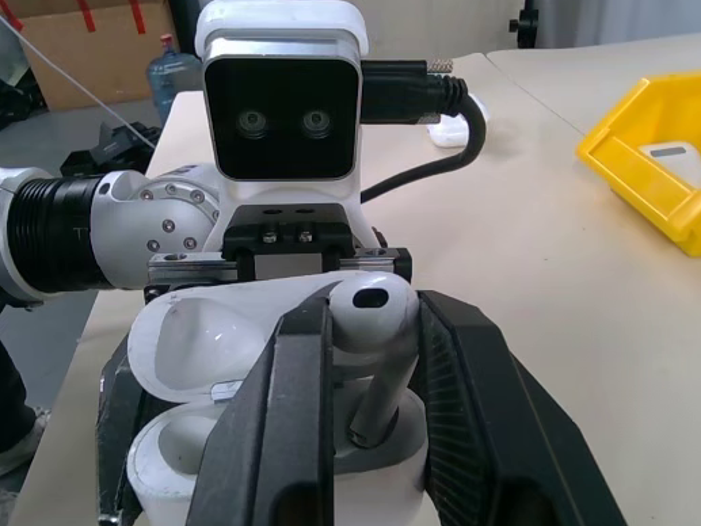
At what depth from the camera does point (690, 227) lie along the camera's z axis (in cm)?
31.0

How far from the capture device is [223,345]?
0.343 ft

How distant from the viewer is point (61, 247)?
0.231 m

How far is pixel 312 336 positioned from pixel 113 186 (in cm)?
18.6

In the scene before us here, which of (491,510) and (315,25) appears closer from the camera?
(491,510)

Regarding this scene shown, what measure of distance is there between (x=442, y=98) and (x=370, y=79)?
23 millimetres

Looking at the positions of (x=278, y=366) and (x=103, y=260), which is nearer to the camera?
(x=278, y=366)

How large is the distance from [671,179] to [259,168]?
0.287m

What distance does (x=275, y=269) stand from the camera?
15.0cm

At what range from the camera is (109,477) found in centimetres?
9.6

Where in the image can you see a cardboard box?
[79, 21]

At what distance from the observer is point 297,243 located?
0.484 ft

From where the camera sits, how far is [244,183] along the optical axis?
0.161m

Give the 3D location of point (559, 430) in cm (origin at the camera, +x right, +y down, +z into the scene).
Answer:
(2.5, 2.0, 6.4)

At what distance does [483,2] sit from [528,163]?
639 millimetres

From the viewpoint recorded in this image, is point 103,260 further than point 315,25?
Yes

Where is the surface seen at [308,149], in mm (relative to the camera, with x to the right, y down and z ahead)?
(-12, -33, 156)

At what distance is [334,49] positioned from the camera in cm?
13.7
